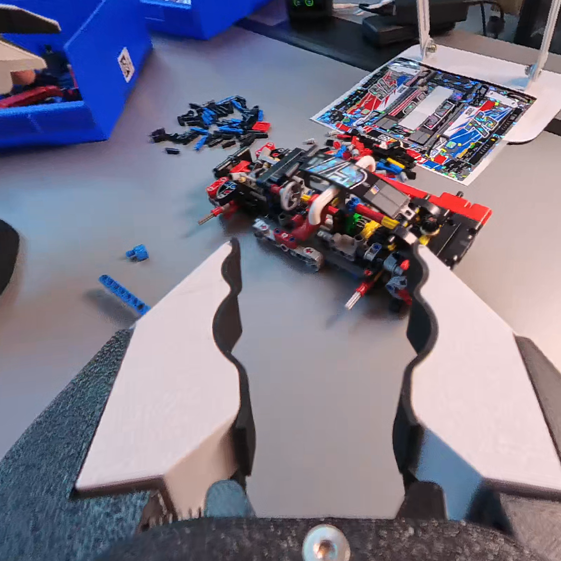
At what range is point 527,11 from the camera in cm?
166.2

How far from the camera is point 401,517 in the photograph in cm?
5.5

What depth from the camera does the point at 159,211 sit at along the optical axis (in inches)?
15.44

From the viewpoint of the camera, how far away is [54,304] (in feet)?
1.108

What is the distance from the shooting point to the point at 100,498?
6.3 cm

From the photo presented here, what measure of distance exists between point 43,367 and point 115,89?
364 millimetres

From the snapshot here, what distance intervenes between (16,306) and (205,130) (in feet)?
0.874

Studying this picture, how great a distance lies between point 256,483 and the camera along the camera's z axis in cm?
22.5

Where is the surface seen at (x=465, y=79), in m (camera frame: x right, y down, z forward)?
(0.223, -0.238, 0.433)

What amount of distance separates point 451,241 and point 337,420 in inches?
5.49

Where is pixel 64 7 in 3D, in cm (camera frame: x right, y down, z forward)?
(-30.8, -39.9, 61.3)

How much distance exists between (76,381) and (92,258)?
0.306m

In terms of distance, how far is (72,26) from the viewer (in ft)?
2.072

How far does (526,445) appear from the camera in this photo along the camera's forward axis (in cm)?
6.1

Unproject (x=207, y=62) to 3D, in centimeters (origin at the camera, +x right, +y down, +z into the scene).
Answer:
(-10.1, -32.1, 58.9)

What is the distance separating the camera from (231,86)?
531 millimetres

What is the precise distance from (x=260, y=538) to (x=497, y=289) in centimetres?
27.8
